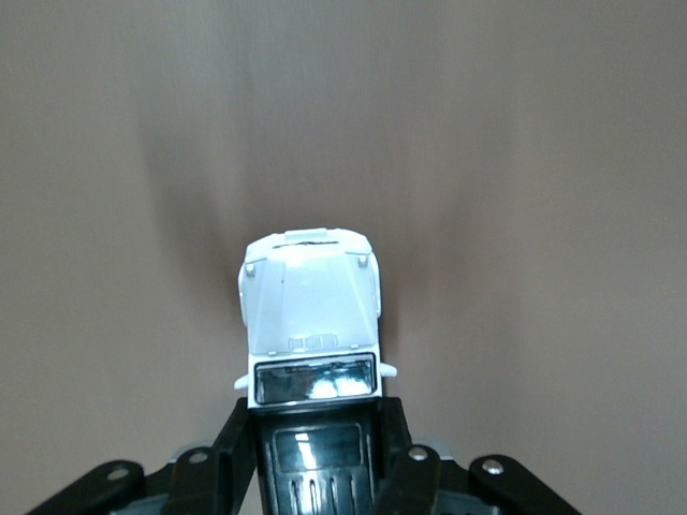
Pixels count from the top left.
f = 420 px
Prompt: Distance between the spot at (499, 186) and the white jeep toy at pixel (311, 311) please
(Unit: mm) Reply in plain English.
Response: In the real scene, the spot at (499, 186) and the white jeep toy at pixel (311, 311) are separated by 94 mm, point to point.

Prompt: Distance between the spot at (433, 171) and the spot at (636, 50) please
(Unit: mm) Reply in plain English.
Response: In the real scene, the spot at (433, 171) and the spot at (636, 50) are separated by 93 mm, point to point.

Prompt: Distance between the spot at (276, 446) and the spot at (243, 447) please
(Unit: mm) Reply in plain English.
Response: In the real scene, the spot at (276, 446) and the spot at (243, 447) are separated by 11 mm, point to point.

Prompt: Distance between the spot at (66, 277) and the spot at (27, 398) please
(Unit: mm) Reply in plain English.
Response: In the real scene, the spot at (66, 277) and the spot at (27, 398) are separated by 57 mm, point to point.

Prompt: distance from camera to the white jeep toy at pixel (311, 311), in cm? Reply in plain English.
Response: The distance between the lens and the white jeep toy at pixel (311, 311) is 13.9 cm.

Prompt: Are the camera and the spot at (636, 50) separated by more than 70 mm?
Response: Yep.

